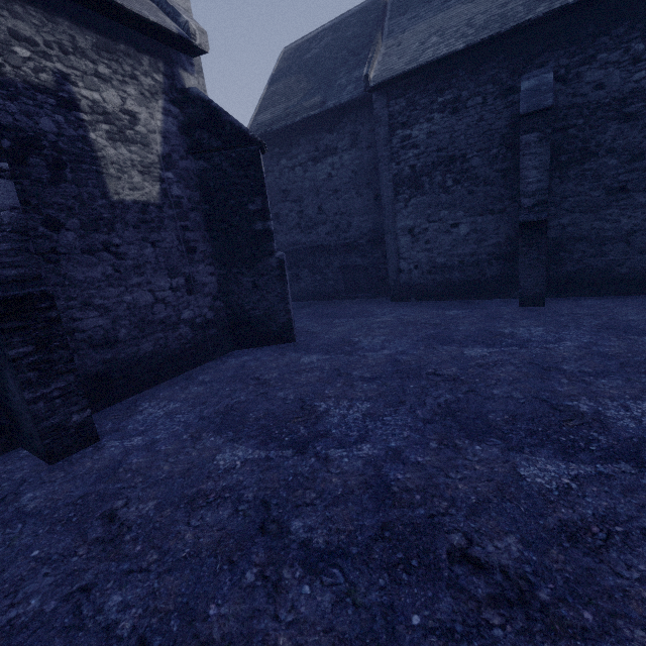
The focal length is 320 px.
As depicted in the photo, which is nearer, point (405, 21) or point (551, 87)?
point (551, 87)

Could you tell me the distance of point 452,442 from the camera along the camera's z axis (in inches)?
144

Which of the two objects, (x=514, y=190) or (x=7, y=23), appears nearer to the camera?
(x=7, y=23)

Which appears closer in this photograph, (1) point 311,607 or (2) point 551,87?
(1) point 311,607

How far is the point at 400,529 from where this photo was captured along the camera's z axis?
266 cm

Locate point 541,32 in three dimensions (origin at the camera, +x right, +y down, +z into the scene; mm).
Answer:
(5434, -7216, 8031)

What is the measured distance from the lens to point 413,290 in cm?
1143

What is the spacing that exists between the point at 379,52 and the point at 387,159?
3415 millimetres

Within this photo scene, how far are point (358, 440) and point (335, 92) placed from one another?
1236 centimetres

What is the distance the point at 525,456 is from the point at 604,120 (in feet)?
30.0

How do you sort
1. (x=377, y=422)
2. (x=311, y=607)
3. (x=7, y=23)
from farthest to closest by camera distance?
(x=7, y=23), (x=377, y=422), (x=311, y=607)

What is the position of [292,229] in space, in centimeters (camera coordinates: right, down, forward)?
(-135, -409, 1415)

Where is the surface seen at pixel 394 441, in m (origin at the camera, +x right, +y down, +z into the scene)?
(0.84, 1.40, 3.81)

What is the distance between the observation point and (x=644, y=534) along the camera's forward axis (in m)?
2.35

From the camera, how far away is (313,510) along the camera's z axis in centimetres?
298

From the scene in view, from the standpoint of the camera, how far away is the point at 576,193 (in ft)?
27.8

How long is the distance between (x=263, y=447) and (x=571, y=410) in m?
3.81

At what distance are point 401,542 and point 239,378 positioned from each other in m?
4.63

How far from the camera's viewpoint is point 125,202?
6.20 m

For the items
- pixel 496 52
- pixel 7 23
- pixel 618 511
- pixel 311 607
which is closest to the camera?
pixel 311 607

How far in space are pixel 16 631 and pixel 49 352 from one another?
3.02m

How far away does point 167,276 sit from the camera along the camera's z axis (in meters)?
6.92

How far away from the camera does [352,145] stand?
11.8m
